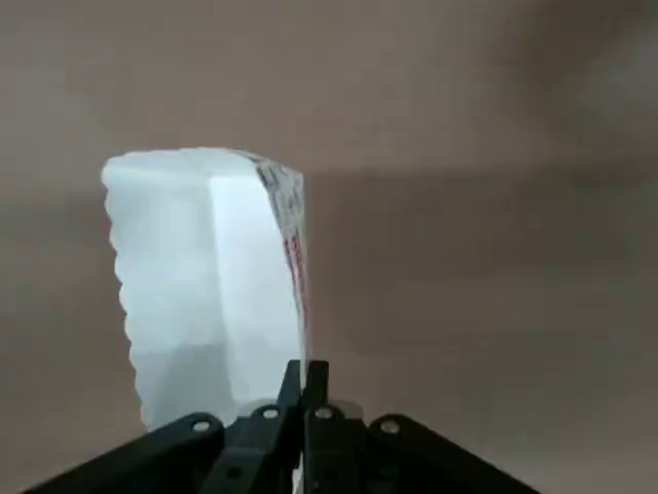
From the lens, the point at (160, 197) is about 18 centimeters away.
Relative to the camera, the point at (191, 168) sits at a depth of 17 centimeters.
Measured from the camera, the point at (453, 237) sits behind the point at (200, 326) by 8 centimeters.
